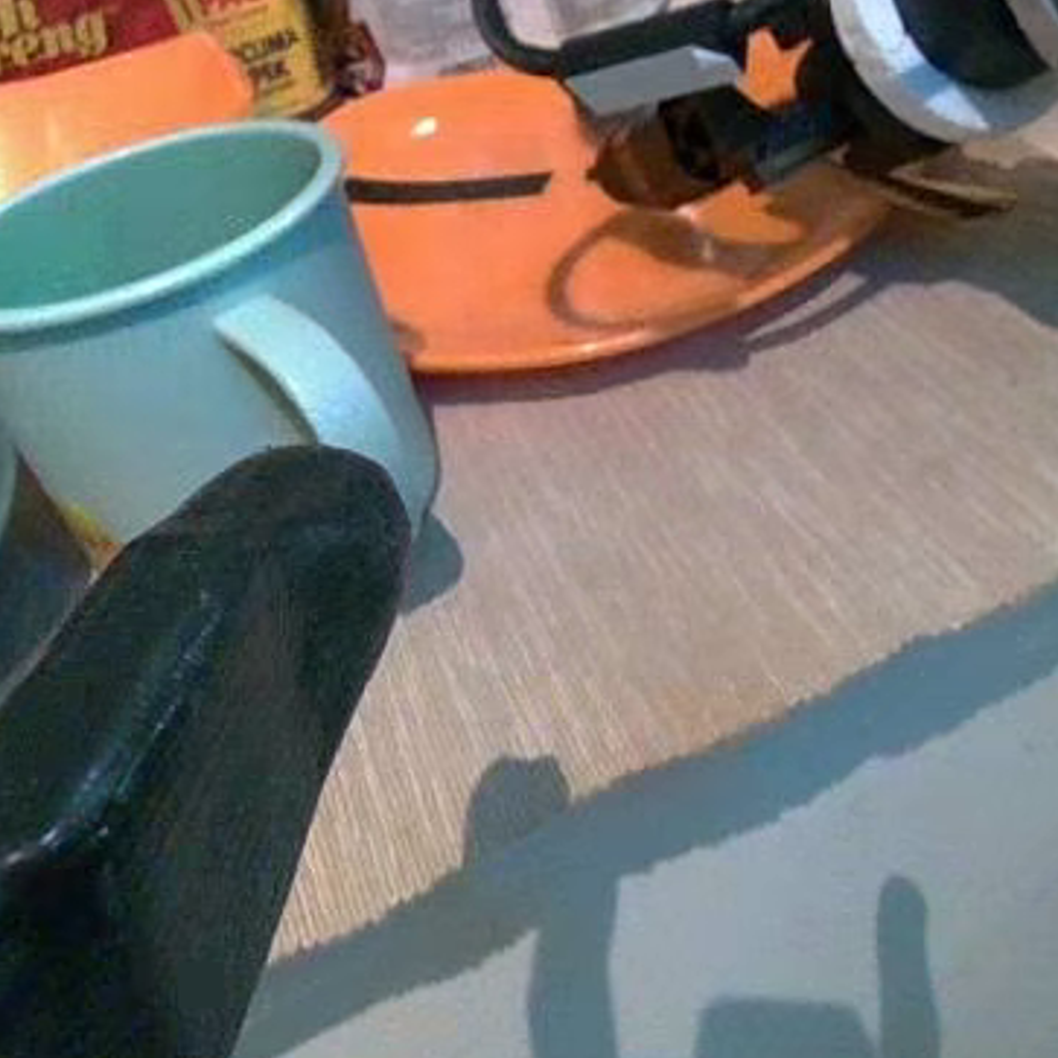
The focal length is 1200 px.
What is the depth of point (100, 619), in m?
0.070
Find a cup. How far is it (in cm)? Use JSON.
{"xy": [161, 313], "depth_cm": 20.1}
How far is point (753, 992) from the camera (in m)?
0.320
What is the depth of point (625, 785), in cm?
20.1
